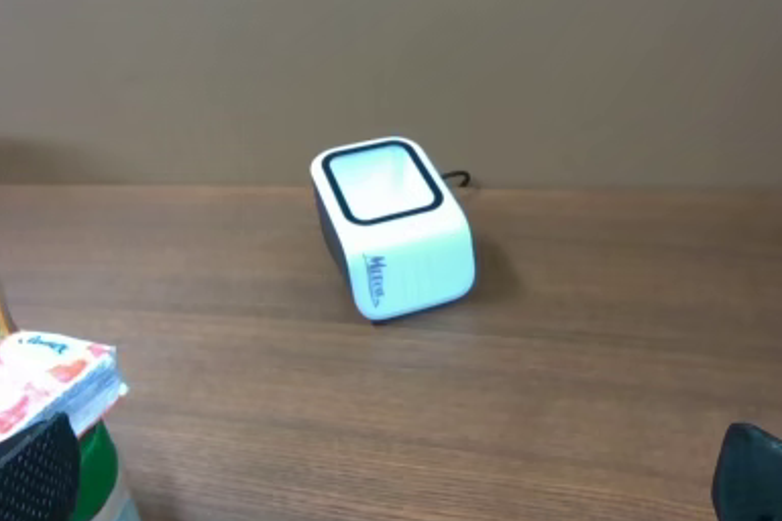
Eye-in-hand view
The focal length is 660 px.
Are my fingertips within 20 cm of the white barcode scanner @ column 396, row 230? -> Nope.
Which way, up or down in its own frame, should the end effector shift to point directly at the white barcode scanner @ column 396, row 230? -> Down.
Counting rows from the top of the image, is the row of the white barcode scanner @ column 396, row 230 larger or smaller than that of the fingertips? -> Smaller.
